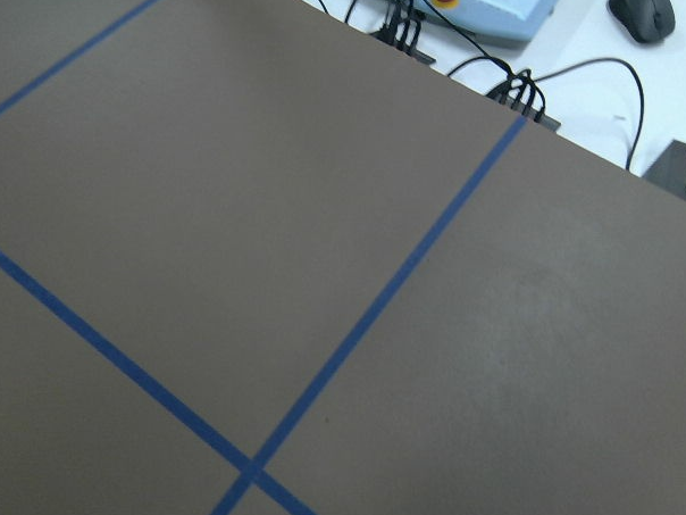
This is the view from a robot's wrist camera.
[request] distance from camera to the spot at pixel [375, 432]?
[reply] Maybe 369 mm.
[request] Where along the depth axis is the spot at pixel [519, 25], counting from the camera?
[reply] 681 mm or so.
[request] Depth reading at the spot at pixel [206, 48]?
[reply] It's roughly 542 mm from the lens.
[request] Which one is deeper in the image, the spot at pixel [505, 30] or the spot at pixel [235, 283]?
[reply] The spot at pixel [505, 30] is more distant.
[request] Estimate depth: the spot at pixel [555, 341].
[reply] Close to 407 mm.
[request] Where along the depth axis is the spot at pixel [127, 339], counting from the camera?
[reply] 393 mm.
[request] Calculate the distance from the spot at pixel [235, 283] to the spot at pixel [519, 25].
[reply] Best guess: 520 mm.
